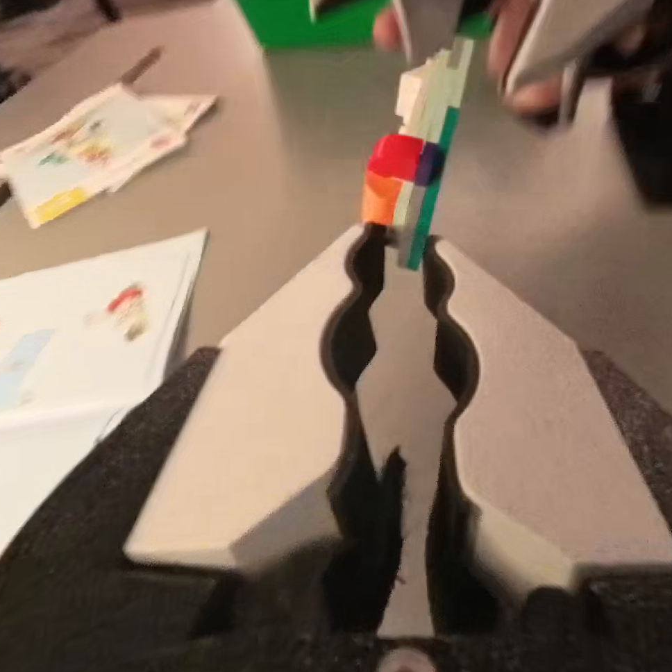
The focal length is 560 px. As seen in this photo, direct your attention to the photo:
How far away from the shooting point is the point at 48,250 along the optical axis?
0.398 metres

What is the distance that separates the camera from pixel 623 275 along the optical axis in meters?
0.229

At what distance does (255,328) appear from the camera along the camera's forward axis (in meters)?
0.102

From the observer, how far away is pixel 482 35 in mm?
418

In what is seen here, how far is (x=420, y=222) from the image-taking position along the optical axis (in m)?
0.139

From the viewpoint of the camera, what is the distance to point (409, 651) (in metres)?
0.054

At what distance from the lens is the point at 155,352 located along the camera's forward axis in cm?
29.0

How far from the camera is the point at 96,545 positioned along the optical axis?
0.232 ft
